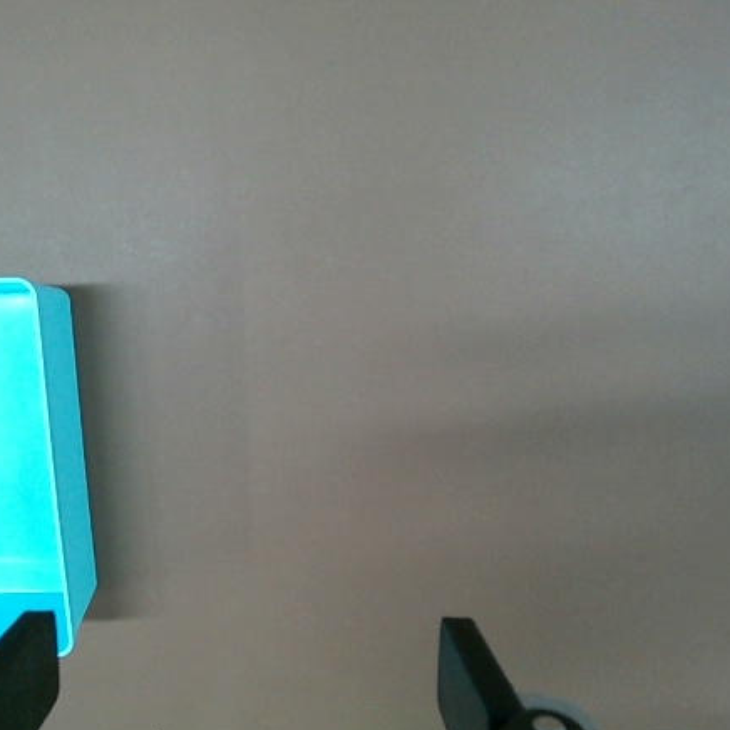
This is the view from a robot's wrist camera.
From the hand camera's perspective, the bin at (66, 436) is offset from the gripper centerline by 3 millimetres up.
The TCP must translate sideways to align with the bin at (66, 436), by 187 millimetres left.
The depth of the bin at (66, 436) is 570 millimetres.
